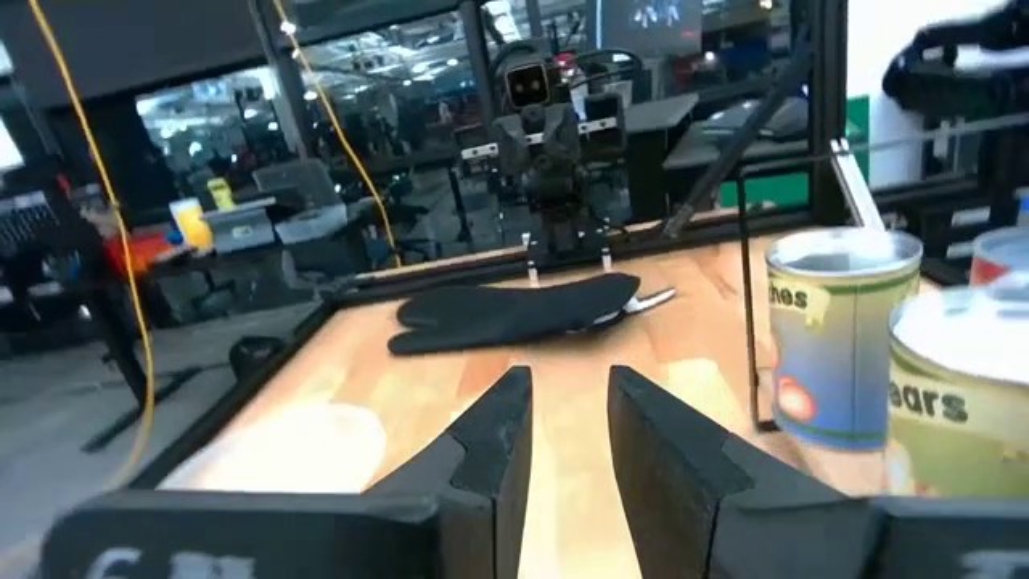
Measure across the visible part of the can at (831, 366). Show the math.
Physical size ≈ 11.3 cm
Opposite edges: (823, 444), (846, 229)
Size in the image = √((846 - 823)² + (444 - 229)²) = 216 px
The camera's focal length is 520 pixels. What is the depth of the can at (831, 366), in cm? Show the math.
Depth = focal length · physical size / size in the image = 520 · 11.3 / 216 = 27.2 cm
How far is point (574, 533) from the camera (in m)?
0.309
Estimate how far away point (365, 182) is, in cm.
332.3
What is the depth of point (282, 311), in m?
3.755
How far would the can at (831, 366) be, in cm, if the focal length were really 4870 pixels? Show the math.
Depth = focal length · physical size / size in the image = 4870 · 11.3 / 216 = 254.8 cm
